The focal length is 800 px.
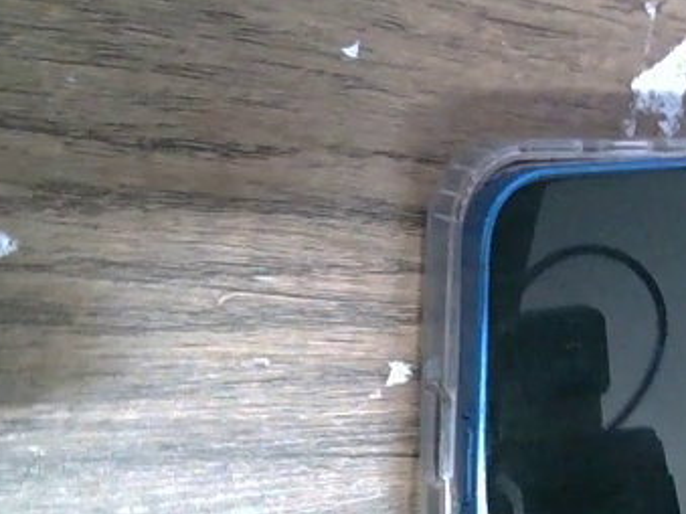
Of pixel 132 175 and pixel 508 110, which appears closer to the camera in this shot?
pixel 132 175

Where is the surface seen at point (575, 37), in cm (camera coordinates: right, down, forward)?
(4.3, -4.0, 14.5)

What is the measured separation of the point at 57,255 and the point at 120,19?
0.035 metres

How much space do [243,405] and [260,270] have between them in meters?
0.024

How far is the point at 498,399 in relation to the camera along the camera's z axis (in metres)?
0.133

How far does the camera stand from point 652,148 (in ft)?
0.513

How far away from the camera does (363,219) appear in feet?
0.450

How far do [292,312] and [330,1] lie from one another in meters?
0.050

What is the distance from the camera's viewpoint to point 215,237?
0.421 feet

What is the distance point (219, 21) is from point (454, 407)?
7.3 cm

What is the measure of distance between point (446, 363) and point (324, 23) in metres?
0.059

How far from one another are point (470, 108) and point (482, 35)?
0.012 metres

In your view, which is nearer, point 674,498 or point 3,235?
point 3,235

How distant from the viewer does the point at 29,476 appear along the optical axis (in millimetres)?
125

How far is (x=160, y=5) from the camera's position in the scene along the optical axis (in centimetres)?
11.9

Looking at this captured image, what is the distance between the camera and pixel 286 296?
0.442 feet

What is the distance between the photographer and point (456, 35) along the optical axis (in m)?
0.136

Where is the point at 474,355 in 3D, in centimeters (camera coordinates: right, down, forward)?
(2.2, 1.6, 13.0)

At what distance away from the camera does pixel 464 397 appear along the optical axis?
134 mm

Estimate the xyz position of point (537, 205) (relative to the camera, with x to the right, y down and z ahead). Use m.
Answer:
(0.032, -0.008, 0.128)

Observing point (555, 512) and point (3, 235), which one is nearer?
point (3, 235)
